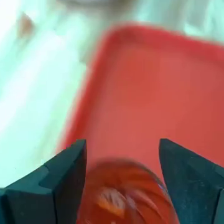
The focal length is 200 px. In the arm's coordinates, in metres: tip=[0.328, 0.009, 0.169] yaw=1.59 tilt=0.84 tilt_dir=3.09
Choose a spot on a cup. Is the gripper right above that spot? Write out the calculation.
Cup: pixel (124, 194)
Where the gripper would land: (106, 190)
Gap right in the image ≈ 0.025 m
Gap up in the image ≈ -0.004 m
Image right, in the arm's axes = (cos(yaw), sin(yaw)) = (cos(1.59), sin(1.59)) = (-0.019, 1.000)
Image up, in the arm's axes = (-sin(yaw), cos(yaw)) = (-1.000, -0.019)
Move = gap right * image right + gap up * image up = 0.025 * (-0.019, 1.000) + (-0.004) * (-1.000, -0.019) = (0.004, 0.025) m
Target = tip + move = (0.328, 0.009) + (0.004, 0.025) = (0.332, 0.034) m
Distance to move = sqrt(0.004^2 + 0.025^2) = 0.025 m
Lined up (within 0.02 m)? 0.025 >= 0.02, so no
